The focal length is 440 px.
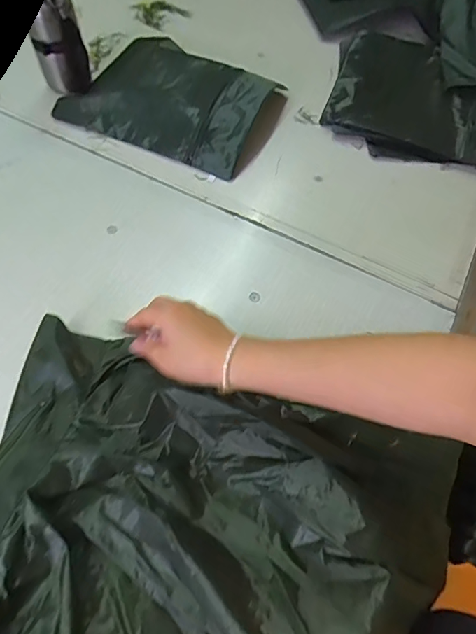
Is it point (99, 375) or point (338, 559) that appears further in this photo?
point (99, 375)

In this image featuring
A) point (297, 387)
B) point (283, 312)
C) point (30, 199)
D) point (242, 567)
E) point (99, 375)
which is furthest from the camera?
point (30, 199)

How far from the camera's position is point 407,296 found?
58.5 centimetres

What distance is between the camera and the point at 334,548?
38.6 cm

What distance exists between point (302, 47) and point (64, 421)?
74.1cm

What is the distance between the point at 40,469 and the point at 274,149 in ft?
1.792

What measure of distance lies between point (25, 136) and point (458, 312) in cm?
69.5

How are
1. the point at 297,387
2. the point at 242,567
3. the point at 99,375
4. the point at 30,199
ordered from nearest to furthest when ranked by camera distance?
the point at 297,387 < the point at 242,567 < the point at 99,375 < the point at 30,199

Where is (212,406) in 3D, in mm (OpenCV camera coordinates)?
(-26, 90, 446)

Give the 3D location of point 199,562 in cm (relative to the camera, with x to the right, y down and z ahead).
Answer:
(-3.3, 21.4, 38.7)

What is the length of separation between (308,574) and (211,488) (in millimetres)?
121

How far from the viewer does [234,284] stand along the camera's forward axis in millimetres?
578

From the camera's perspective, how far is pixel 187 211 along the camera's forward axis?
63.7 centimetres

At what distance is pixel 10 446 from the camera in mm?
450

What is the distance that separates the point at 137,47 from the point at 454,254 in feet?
2.057

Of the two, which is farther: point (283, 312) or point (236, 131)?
point (236, 131)

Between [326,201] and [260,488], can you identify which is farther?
[326,201]

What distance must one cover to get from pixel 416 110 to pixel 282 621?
2.545 feet

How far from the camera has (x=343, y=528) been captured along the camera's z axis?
394 millimetres

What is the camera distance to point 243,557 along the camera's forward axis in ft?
1.352

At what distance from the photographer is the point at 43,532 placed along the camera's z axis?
1.336 feet

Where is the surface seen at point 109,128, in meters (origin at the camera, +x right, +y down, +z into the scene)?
(-0.202, -0.296, 0.698)

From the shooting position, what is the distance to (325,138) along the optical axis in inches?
27.98
